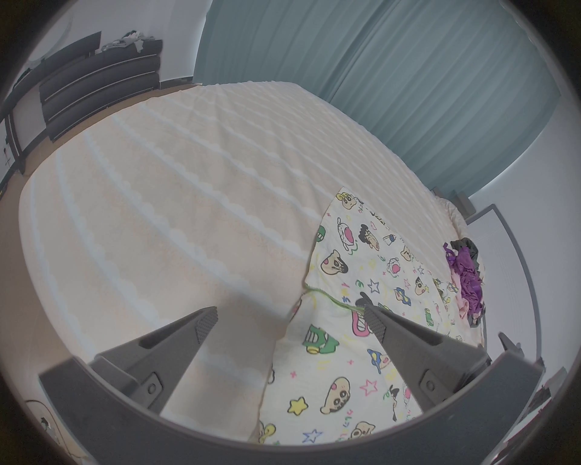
* **camera-to-point (236, 103) distance:** 0.366 m
* **depth of point (340, 211):** 0.287 m
* **point (170, 126) camera range:** 0.226 m
* **proximity winner point (189, 301) vs point (405, 253):** point (189, 301)
* **direct distance point (407, 108)–point (170, 126):** 1.551 m
